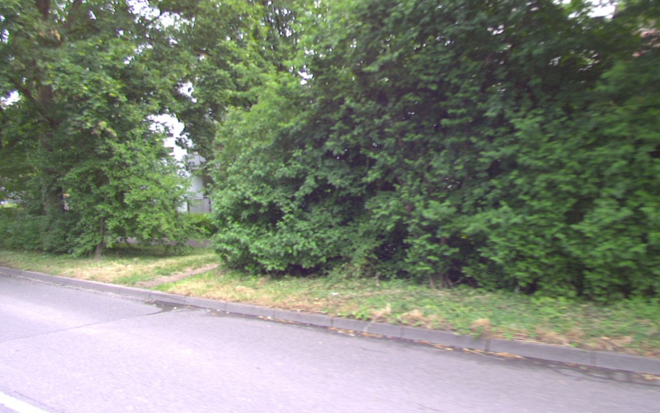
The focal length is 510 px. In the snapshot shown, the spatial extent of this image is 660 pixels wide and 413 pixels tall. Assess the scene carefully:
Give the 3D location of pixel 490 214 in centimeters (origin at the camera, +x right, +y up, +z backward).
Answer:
(237, -12, -751)

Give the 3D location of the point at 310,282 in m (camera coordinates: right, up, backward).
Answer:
(-0.32, -1.23, -8.56)

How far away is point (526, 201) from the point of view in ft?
22.1

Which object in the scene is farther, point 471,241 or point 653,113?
point 471,241

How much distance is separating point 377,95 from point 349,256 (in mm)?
2614

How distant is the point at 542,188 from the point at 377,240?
287 centimetres

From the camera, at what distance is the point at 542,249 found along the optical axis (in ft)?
20.3

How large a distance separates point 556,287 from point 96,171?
10839 mm

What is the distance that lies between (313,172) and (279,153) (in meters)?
0.97

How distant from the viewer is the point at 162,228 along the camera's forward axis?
12218 mm

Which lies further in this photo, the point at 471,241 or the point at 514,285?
the point at 471,241

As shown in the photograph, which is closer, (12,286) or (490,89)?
(490,89)

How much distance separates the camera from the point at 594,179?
224 inches

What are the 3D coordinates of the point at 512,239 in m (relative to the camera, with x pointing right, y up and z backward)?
(2.27, -0.40, -6.31)

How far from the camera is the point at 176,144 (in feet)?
47.0

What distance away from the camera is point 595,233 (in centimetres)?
572

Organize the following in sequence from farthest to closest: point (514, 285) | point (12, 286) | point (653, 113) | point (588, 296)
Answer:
point (12, 286), point (514, 285), point (588, 296), point (653, 113)

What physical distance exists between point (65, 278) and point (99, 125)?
132 inches

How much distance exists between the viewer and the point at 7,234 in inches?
655

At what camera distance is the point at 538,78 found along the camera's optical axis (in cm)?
645

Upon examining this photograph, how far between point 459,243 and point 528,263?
1.37 m

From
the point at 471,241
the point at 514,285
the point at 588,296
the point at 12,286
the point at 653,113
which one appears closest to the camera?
the point at 653,113

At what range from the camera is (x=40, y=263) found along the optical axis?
46.3ft
